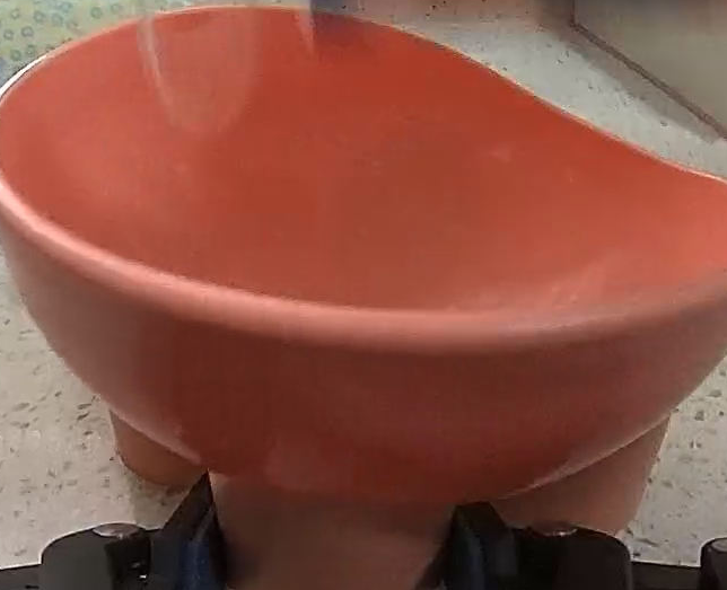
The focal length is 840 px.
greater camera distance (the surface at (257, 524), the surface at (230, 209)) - The surface at (230, 209)
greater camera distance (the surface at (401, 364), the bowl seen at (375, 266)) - The bowl seen at (375, 266)
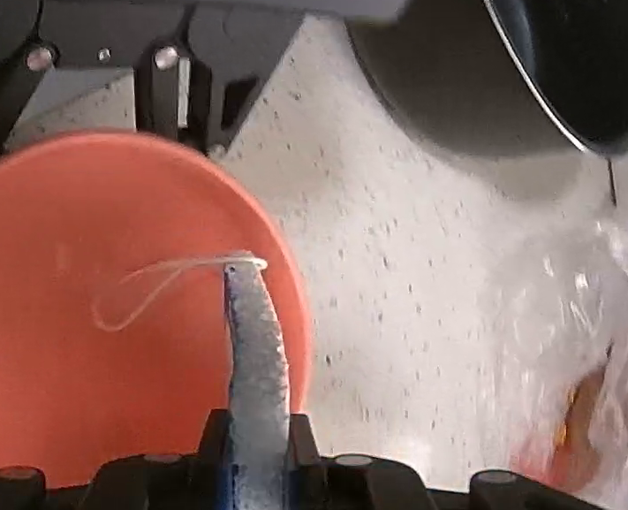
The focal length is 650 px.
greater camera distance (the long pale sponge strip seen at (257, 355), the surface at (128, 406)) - The surface at (128, 406)
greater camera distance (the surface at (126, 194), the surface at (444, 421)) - The surface at (444, 421)
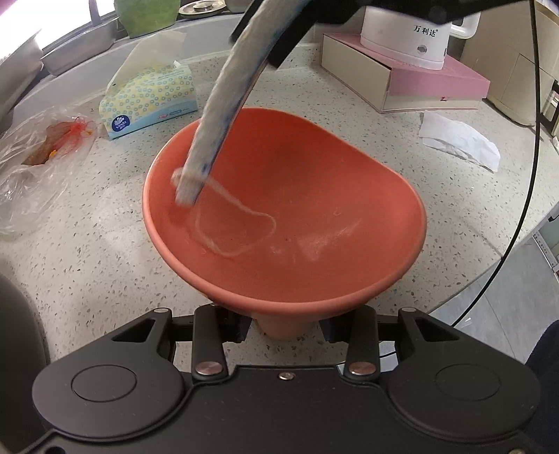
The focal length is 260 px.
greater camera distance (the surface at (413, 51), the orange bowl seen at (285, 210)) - The surface at (413, 51)
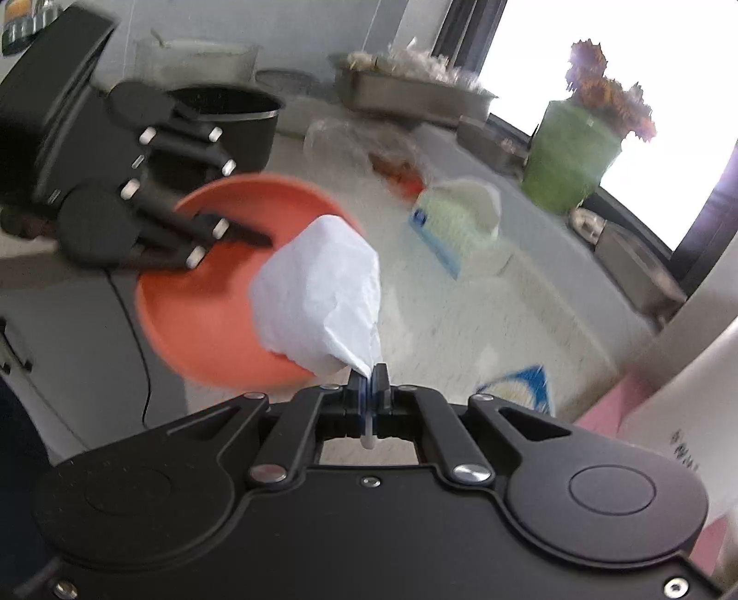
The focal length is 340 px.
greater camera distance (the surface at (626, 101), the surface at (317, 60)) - The surface at (317, 60)
